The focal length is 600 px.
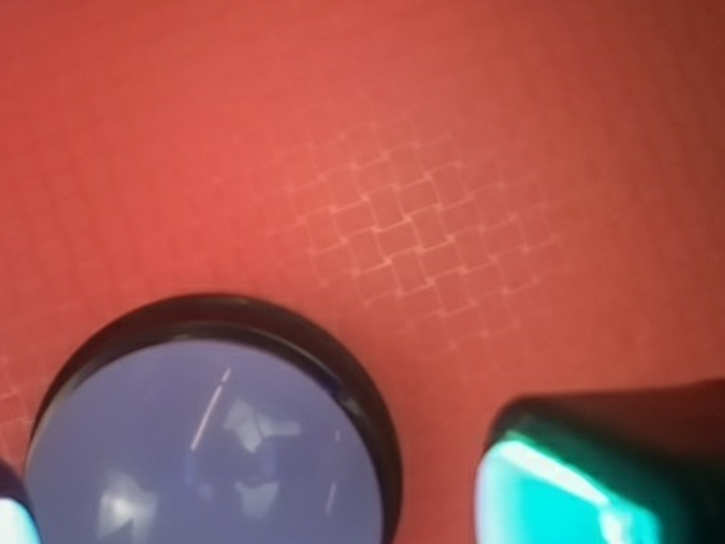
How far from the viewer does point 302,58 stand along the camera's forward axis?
148 millimetres

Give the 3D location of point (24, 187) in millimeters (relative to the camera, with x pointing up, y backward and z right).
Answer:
(21, -137, -84)

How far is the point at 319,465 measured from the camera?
111 mm

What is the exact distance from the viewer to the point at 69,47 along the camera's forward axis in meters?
0.140

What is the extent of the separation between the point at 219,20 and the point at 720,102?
0.427ft

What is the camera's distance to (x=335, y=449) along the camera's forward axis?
0.366ft

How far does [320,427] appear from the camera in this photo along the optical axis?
111mm

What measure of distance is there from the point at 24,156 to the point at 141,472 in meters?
0.086

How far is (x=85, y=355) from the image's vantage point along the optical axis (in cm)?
11.9

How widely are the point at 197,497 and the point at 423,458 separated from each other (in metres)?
0.061

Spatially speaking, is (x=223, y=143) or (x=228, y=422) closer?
(x=228, y=422)

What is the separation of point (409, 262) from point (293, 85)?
52mm

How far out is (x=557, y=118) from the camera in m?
0.156

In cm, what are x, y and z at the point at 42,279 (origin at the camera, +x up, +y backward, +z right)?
(-0.2, -13.7, -7.8)

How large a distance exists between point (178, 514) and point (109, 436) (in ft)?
0.064

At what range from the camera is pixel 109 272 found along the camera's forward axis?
0.458 feet

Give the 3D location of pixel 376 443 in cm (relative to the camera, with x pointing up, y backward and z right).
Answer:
(-3.4, -11.8, 0.3)

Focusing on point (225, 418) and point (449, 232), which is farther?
point (449, 232)

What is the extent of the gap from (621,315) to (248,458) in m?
0.100

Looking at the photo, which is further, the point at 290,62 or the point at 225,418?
the point at 290,62

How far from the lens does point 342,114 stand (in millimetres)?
149
